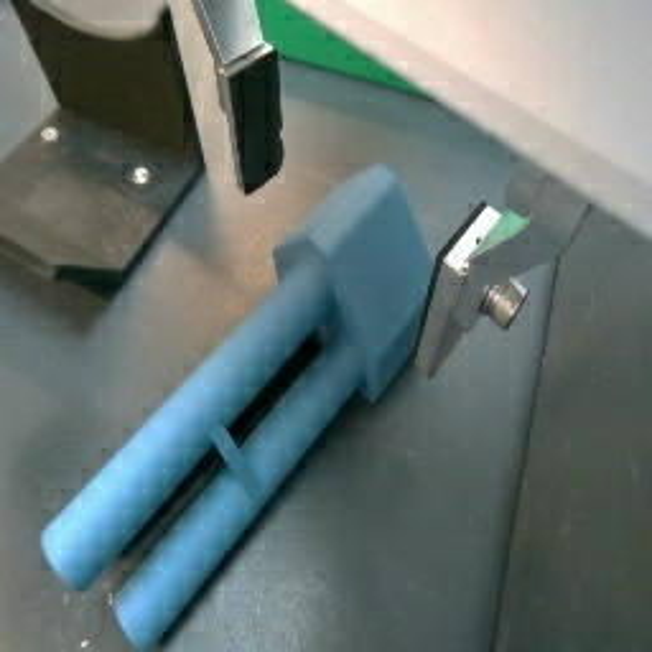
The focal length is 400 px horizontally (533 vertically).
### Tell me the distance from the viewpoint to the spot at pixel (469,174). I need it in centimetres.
about 25 cm

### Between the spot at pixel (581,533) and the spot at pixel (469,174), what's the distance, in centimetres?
about 17 cm

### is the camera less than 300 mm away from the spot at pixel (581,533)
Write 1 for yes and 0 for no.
1

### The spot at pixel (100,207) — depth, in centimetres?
about 23 cm

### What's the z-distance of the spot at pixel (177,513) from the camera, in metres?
about 0.16 m

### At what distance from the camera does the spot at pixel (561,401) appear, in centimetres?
about 16 cm

